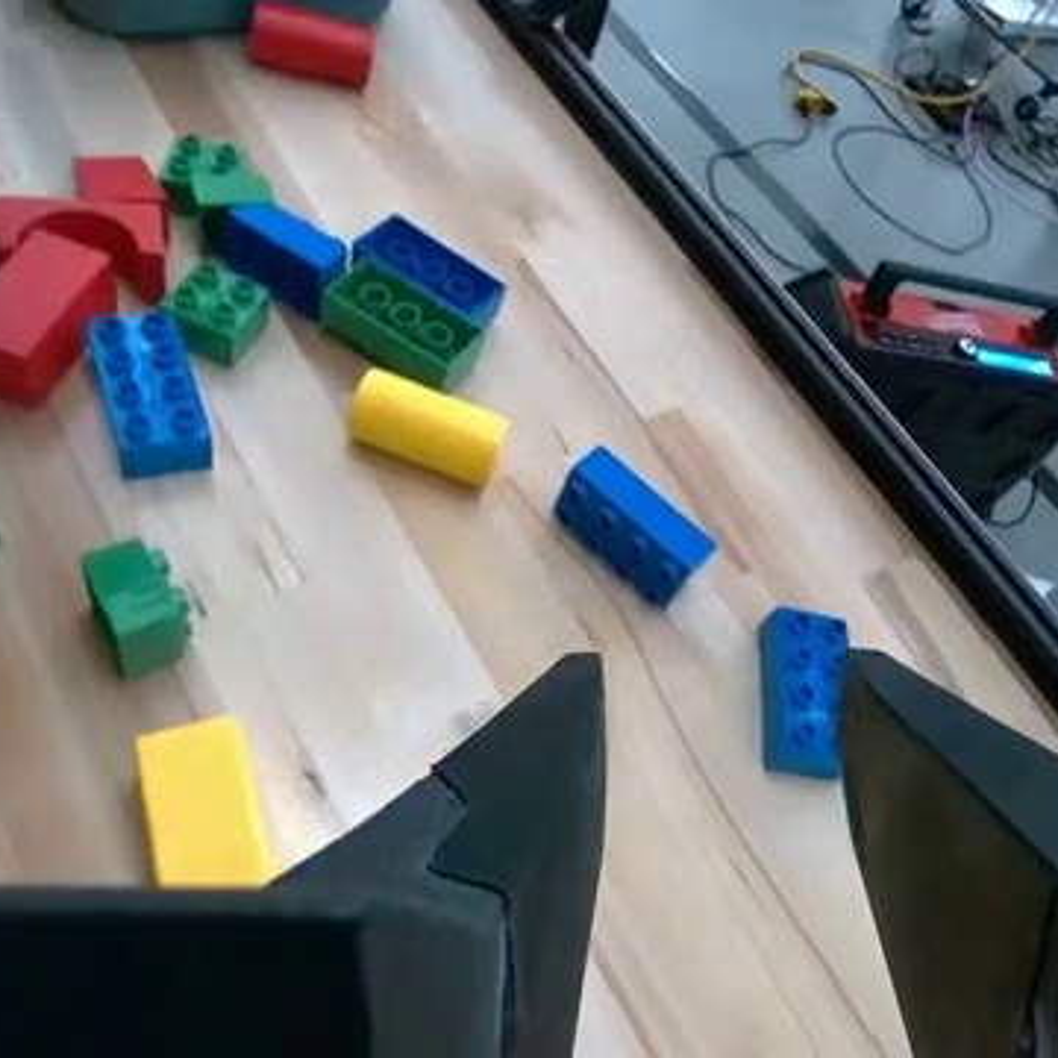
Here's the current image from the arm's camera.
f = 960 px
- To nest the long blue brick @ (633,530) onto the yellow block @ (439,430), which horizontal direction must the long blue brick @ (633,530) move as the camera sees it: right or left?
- Left
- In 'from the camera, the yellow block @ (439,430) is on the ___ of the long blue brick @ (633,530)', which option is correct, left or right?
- Left
